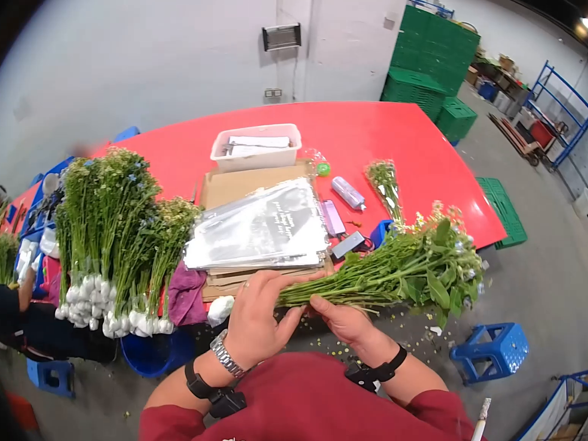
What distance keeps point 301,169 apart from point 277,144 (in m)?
0.248

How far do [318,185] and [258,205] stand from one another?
32.0 centimetres

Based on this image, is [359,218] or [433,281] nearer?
[433,281]

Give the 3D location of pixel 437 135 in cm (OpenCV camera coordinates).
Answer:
(109.6, -68.2, 148.4)

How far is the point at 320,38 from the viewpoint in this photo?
1.636 metres

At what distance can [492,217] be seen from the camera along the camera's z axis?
3.882 feet

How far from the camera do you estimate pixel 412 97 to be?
2.004 metres

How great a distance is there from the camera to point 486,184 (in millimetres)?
1443

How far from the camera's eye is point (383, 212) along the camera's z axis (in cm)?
97.5

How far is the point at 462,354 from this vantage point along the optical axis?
115.6 centimetres

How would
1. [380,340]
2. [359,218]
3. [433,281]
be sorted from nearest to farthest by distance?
[433,281] → [380,340] → [359,218]

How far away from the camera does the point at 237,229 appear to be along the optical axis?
0.809 metres

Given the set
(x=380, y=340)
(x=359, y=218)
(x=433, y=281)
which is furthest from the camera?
(x=359, y=218)

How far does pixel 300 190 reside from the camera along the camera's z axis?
35.01 inches

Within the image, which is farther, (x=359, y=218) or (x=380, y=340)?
(x=359, y=218)

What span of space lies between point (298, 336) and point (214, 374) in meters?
1.282

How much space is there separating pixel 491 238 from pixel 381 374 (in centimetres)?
155.4

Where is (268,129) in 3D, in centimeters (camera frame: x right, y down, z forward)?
(-14.0, -48.6, 117.3)

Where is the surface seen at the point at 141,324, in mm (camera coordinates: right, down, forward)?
(-567, 364, 655)

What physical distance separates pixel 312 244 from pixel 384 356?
505 millimetres

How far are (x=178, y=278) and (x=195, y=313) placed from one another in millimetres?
140

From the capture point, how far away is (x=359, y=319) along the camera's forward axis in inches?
13.32
